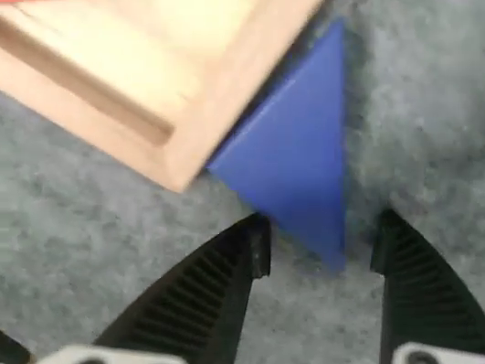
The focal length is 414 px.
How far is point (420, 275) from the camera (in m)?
0.098
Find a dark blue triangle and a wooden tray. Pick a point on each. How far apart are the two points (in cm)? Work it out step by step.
Dark blue triangle: at (296, 162), depth: about 10.3 cm
Wooden tray: at (248, 61), depth: about 9.2 cm
Gap in the image plane: about 2.5 cm
Depth gap = 10.3 - 9.2 = 1.1 cm
Distance = sqrt(gap in the image plane^2 + depth gap^2) = sqrt(2.5^2 + 1.1^2) = 2.7 cm
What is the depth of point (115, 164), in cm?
11.2
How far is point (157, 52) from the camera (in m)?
0.098
